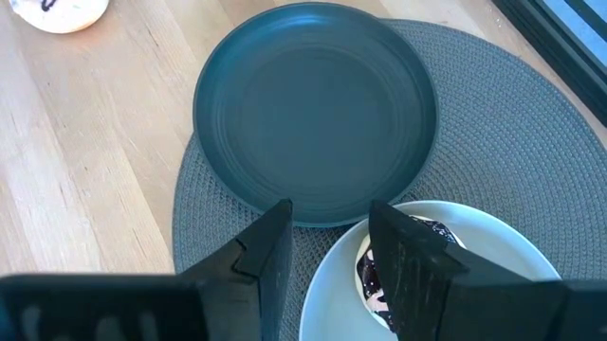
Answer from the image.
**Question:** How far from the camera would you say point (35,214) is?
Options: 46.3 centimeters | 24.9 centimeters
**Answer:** 24.9 centimeters

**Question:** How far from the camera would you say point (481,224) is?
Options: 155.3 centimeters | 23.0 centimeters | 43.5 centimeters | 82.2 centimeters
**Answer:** 23.0 centimeters

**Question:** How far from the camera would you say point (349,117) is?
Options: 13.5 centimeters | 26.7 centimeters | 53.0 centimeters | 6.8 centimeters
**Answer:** 26.7 centimeters

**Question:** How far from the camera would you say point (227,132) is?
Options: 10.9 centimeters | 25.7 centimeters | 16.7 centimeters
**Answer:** 25.7 centimeters

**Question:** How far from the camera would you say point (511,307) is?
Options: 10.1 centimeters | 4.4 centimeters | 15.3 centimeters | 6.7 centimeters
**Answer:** 4.4 centimeters

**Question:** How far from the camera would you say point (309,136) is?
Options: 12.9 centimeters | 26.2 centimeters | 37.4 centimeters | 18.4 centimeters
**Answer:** 26.2 centimeters

